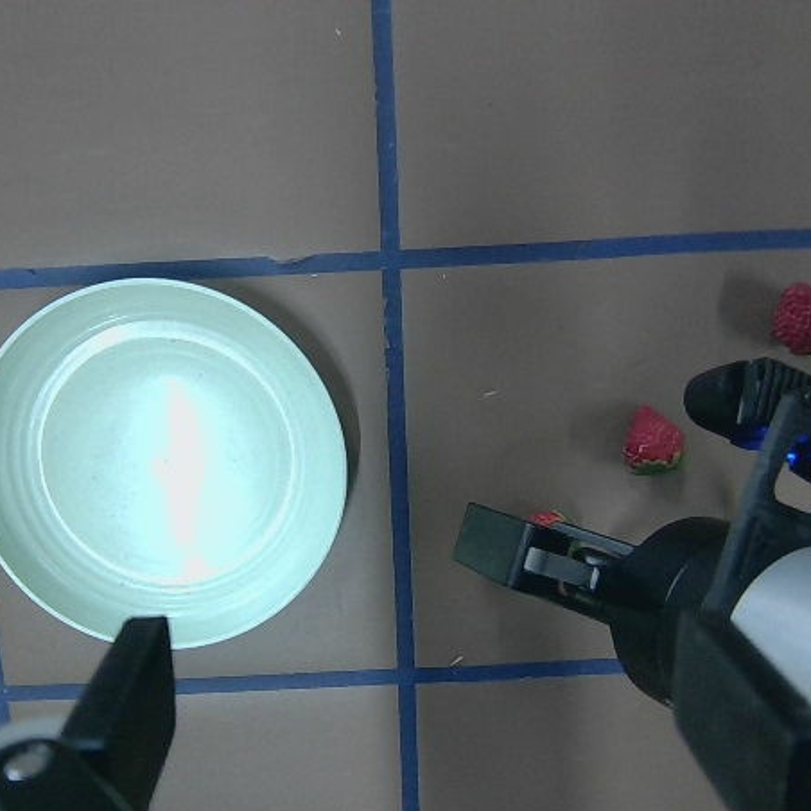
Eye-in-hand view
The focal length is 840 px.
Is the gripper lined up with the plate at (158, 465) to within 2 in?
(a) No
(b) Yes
a
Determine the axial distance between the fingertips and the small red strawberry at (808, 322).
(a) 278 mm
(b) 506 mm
a
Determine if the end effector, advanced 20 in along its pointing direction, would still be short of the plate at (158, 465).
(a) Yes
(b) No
b
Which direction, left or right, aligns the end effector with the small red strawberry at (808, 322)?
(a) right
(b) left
a
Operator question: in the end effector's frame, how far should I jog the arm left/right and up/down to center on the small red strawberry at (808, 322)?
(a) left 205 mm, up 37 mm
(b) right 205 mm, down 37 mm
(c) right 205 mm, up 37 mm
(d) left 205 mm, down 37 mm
c
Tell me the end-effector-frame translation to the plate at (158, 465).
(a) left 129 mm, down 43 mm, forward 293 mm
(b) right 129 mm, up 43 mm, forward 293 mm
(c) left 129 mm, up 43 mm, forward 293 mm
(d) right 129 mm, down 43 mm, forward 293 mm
a
